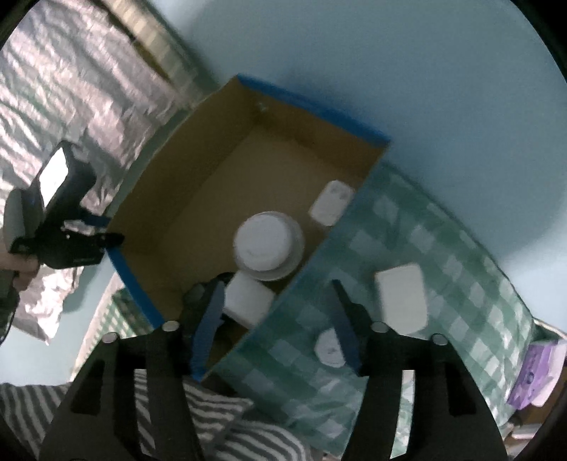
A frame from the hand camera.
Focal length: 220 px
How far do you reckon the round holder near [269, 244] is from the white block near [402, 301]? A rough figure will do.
About 0.17 meters

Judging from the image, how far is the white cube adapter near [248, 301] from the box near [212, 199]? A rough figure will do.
About 0.18 meters

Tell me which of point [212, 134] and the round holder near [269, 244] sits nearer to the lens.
The round holder near [269, 244]

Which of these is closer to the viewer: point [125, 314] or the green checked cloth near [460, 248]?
The green checked cloth near [460, 248]

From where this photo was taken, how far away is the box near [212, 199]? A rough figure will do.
About 0.33 meters

